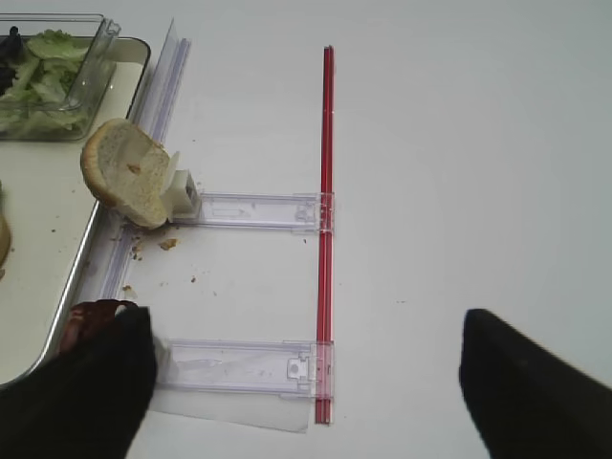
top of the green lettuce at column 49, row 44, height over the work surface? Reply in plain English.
Its top is 1.5 in up.
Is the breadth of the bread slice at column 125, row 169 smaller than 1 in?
Nope.
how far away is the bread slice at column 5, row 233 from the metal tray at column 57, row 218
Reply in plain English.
About 1.5 in.
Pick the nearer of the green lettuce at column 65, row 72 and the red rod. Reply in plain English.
the red rod
